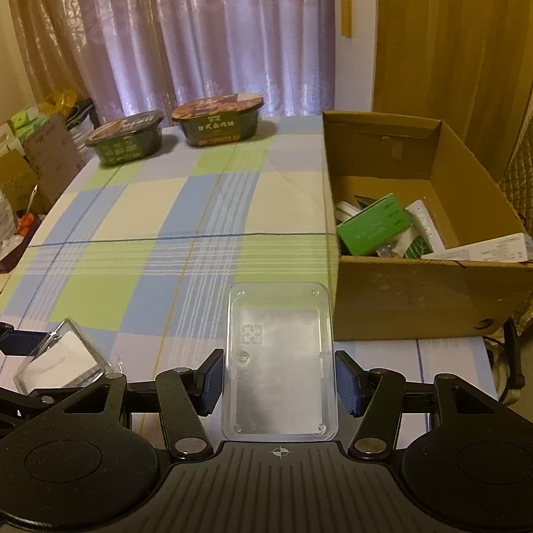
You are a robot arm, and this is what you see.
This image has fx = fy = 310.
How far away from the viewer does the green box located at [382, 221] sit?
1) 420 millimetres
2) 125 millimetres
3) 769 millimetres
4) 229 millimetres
4)
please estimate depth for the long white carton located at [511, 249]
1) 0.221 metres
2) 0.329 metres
1)
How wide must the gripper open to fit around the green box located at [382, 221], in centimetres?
3.1 centimetres.
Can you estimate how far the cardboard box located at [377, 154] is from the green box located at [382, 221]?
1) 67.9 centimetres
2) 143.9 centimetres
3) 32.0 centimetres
3)
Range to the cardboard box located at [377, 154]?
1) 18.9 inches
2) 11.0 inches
1)
